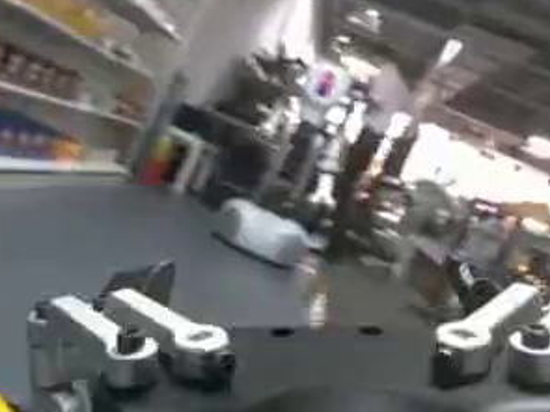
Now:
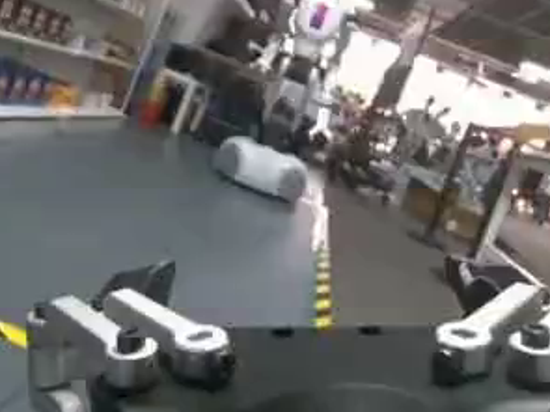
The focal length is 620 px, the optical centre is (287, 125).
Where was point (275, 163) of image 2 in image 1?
[275, 227]
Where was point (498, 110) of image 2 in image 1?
[506, 185]
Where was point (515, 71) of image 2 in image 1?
[525, 145]
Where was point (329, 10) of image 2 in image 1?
[335, 77]
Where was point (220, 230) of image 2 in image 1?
[213, 295]
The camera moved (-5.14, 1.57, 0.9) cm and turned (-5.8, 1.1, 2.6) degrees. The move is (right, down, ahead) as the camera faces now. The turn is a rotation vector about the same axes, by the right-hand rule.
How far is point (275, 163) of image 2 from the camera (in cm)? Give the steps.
In image 1: (275, 227)
Lens distortion: small
Corrected for the turn = (275, 227) rotated by (5.8, -1.1, -2.6) degrees = (266, 164)
Disparity in x = 266 - 275 = -9 px, too small to triangulate
Depth: about 418.7 cm
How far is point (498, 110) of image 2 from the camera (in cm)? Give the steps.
In image 1: (506, 185)
Lens distortion: small
Corrected for the turn = (506, 185) rotated by (5.8, -1.1, -2.6) degrees = (493, 112)
Disparity in x = 493 - 498 = -5 px, too small to triangulate
Depth: about 676.6 cm
